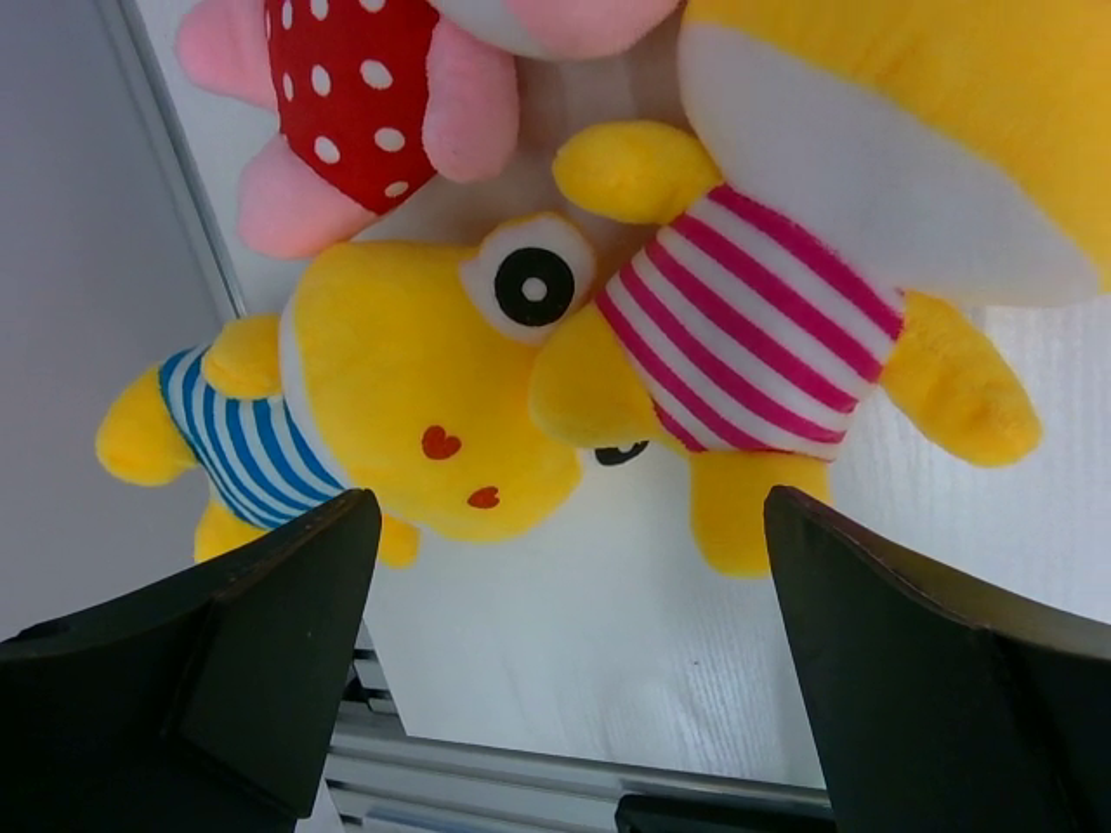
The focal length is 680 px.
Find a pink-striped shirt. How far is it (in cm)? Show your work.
Location: (757, 339)
Endpoints: (630, 262), (853, 409)
Size in the image = √((853 − 630)² + (409 − 262)²) = 267 px
Real size ≈ 7.2 cm
Depth = focal length × real size ÷ size in the image = 680 × 7.2 ÷ 267 = 18.3 cm
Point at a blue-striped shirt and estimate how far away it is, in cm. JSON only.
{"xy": [268, 476], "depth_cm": 25.3}
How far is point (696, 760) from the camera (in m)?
0.315
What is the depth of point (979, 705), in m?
0.070
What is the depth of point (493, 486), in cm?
21.3
